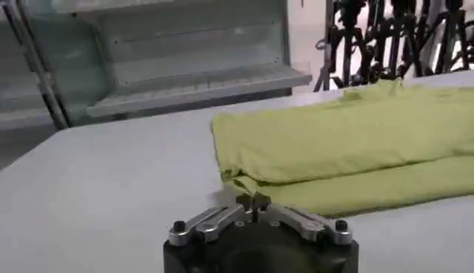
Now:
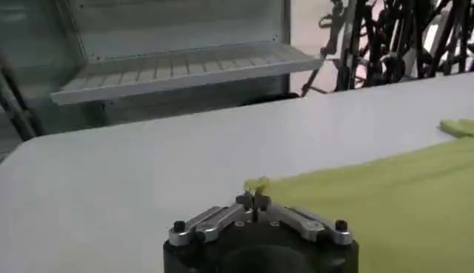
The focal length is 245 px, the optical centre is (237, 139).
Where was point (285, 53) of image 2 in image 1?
[283, 71]
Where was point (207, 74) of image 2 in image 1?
[213, 90]
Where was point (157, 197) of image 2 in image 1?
[137, 154]
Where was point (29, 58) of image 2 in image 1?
[74, 82]
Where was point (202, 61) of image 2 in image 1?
[210, 81]
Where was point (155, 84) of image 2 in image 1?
[167, 100]
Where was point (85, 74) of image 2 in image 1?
[115, 94]
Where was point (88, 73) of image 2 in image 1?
[117, 93]
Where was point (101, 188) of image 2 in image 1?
[105, 151]
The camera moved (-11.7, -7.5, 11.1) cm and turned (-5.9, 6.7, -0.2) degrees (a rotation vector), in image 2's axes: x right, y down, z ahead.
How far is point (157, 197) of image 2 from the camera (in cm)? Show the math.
In image 1: (137, 154)
Lens distortion: small
Corrected for the turn = (137, 154) rotated by (5.9, -6.7, 0.2) degrees = (102, 128)
Disparity in y = 128 - 197 = -69 px
Pixels from centre = 128 - 139 = -11 px
Depth = (focal length · move down - pixels from centre · move ahead) / disparity = (245 · (-7.5) - (-11) · 11.1) / (-69) = (-1837.5 - (-122.1)) / (-69) = -1715.4 / (-69) = 24.9 cm
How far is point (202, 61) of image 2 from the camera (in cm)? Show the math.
In image 1: (210, 81)
Lens distortion: small
Corrected for the turn = (210, 81) rotated by (5.9, -6.7, 0.2) degrees = (179, 52)
Disparity in x = 179 - 202 = -23 px
Pixels from centre = 179 - 237 = -58 px
Depth = (focal length · move right - pixels from centre · move ahead) / disparity = (245 · (-11.7) - (-58) · 11.1) / (-23) = (-2866.5 - (-643.8)) / (-23) = -2222.7 / (-23) = 96.6 cm
